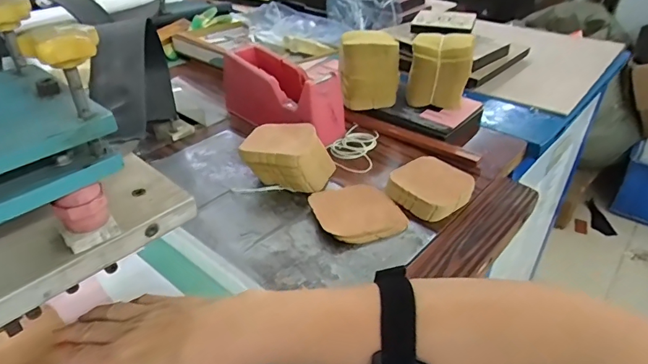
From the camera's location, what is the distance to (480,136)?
25.60 inches

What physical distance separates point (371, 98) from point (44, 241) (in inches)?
18.46

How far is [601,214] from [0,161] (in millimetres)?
2089

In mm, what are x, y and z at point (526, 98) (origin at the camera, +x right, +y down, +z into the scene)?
(462, -190, 1032)

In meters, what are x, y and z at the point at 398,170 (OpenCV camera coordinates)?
(0.088, -0.014, 0.531)

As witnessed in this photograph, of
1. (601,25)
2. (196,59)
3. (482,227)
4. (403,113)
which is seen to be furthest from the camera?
(601,25)

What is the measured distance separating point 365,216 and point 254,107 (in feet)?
0.865

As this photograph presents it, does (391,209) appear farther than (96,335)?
Yes

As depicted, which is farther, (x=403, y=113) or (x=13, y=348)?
(x=403, y=113)

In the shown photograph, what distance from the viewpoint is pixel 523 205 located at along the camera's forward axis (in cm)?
51.7

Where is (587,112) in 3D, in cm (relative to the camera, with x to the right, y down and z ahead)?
(51.4, -13.5, 88.1)

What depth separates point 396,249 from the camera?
454 millimetres

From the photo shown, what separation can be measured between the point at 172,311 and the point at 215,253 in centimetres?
14.4

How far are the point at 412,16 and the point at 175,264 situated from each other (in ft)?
2.168

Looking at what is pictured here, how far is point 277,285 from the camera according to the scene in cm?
42.0

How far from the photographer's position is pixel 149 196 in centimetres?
35.0

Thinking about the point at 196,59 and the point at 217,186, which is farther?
the point at 196,59

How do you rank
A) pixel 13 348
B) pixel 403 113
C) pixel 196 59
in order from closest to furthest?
1. pixel 13 348
2. pixel 403 113
3. pixel 196 59

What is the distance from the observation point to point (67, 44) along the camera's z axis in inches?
9.32

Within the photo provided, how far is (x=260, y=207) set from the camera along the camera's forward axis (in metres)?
0.515

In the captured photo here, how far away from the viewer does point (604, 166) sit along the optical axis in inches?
70.86

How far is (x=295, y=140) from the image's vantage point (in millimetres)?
533

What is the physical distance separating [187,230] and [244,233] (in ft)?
0.196
